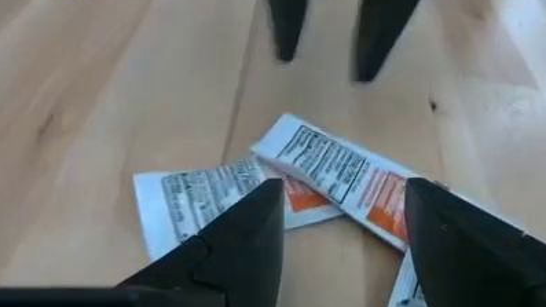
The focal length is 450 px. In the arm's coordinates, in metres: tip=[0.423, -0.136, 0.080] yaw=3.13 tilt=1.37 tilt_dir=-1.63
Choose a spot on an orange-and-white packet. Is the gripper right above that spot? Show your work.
Orange-and-white packet: at (341, 170)
Where the gripper would land: (327, 259)
Offset right in the picture: about 0.004 m
Offset up in the picture: about 0.029 m
Picture right, in the arm's axes = (cos(yaw), sin(yaw)) = (cos(3.13), sin(3.13)) = (-1.000, 0.012)
Picture up, in the arm's axes = (-sin(yaw), cos(yaw)) = (-0.012, -1.000)
Move = offset right * picture right + offset up * picture up = 0.004 * (-1.000, 0.012) + 0.029 * (-0.012, -1.000) = (-0.004, -0.029) m
Goal = tip + move = (0.423, -0.136) + (-0.004, -0.029) = (0.419, -0.165) m
Distance to move = sqrt((-0.004)^2 + (-0.029)^2) = 0.029 m
Lined up (within 0.02 m)? 0.029 >= 0.02, so no
